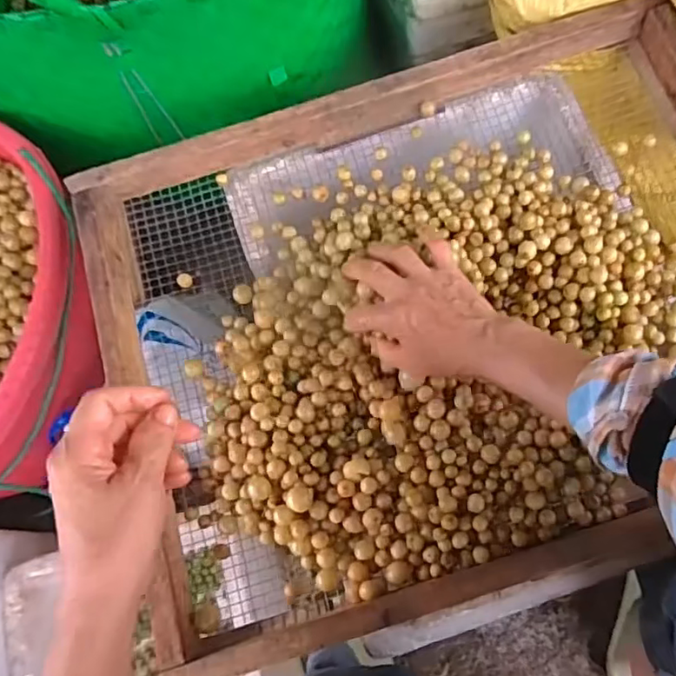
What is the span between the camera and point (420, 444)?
0.455 meters

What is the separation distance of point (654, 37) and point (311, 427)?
1.572 feet

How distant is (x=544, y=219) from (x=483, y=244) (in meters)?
0.059

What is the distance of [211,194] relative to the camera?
595 millimetres

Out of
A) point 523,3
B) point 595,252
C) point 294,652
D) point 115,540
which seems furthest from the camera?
point 523,3

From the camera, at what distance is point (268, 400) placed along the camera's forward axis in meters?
0.499

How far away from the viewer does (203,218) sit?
0.591m

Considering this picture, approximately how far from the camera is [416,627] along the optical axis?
0.429 meters

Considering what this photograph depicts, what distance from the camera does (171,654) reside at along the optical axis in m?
0.418

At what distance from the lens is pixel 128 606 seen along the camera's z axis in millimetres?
308

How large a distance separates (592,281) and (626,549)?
0.721ft

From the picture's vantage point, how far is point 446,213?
1.655ft

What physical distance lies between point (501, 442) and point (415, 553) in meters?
0.112

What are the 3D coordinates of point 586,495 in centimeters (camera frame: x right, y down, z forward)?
(19.6, 12.5, 41.4)

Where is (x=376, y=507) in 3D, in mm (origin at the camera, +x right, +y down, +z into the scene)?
(32, 137, 444)

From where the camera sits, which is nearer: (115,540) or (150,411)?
(115,540)

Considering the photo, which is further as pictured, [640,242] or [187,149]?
[187,149]

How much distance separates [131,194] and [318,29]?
0.824ft

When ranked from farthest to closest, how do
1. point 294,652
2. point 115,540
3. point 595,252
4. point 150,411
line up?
1. point 595,252
2. point 294,652
3. point 150,411
4. point 115,540

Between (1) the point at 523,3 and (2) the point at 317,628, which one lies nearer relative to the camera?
(2) the point at 317,628

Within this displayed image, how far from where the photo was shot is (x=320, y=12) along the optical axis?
23.76 inches

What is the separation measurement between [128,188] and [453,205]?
310mm

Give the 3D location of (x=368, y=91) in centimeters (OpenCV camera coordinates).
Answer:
(3.3, -22.4, 55.2)
